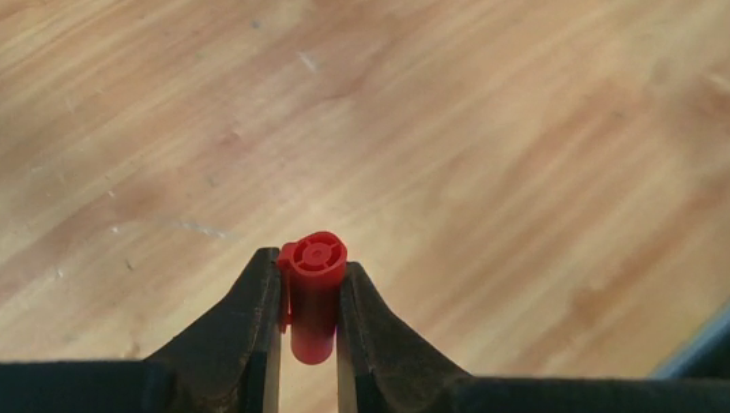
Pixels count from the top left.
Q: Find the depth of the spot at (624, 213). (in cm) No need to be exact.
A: ~35 cm
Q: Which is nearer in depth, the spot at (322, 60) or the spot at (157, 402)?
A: the spot at (157, 402)
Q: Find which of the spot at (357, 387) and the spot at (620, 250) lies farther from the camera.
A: the spot at (620, 250)
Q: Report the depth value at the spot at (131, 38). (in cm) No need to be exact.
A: ~24 cm
